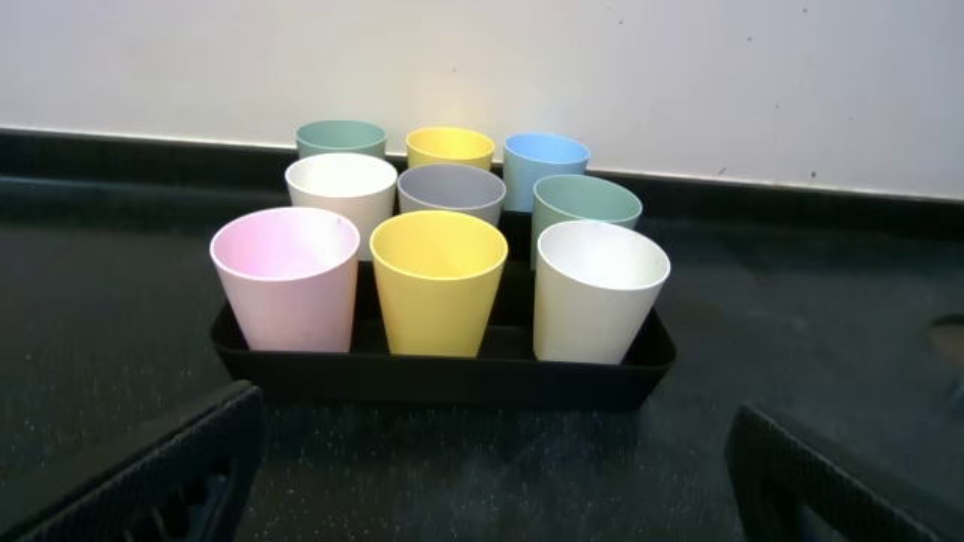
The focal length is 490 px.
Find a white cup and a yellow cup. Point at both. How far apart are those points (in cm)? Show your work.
White cup: at (600, 265), depth ≈ 31.0 cm
Yellow cup: at (440, 249), depth ≈ 30.1 cm
Difference in the image plane ≈ 10.1 cm
Depth difference = 31.0 - 30.1 = 0.9 cm
Total distance = √(difference in the image plane² + depth difference²) = √(10.1² + 0.9²) = 10.1 cm
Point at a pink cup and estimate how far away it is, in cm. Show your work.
Pixel: (286, 249)
Edges: (282, 350), (285, 209)
Apparent span = √((285 - 282)² + (350 - 209)²) = 141 px
True span ≈ 7.9 cm
Distance from the camera = focal length × true span / apparent span = 490 × 7.9 / 141 = 27.5 cm
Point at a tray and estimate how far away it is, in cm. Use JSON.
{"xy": [500, 378], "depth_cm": 26.5}
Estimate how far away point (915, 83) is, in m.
0.465
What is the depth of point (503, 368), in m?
0.260
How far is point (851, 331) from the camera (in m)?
0.387
